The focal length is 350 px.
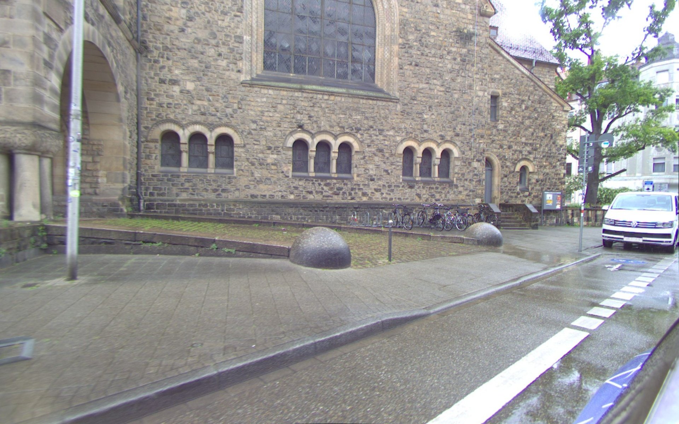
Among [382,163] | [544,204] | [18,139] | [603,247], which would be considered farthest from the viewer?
[544,204]

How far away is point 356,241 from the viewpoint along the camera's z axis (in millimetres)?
10371

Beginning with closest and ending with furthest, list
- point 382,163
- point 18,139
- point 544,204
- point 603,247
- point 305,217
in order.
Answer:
1. point 18,139
2. point 603,247
3. point 305,217
4. point 382,163
5. point 544,204

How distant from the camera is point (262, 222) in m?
12.8

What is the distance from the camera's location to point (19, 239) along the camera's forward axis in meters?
6.13

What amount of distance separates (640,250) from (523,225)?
20.9 ft

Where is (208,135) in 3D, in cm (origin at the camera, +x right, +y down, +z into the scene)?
(-514, -283, 1429)

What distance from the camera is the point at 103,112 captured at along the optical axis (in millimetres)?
11630

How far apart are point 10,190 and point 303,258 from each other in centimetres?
606

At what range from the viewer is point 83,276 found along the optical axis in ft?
17.8

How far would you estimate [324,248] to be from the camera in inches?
269

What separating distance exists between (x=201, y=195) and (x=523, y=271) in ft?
38.7

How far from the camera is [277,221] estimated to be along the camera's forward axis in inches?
503

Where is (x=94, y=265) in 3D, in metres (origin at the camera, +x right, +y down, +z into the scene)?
(-4.24, 0.97, 6.19)

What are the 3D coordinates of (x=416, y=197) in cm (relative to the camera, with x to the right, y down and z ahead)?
(391, -48, 1694)

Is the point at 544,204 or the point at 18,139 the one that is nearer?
the point at 18,139

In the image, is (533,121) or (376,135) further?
(533,121)

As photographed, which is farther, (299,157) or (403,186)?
(403,186)

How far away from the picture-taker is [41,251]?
684cm

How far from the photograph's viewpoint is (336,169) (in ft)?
53.3

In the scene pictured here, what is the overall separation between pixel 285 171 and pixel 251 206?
2.01 m

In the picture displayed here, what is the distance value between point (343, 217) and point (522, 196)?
11127mm

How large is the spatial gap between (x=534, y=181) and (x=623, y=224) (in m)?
9.08
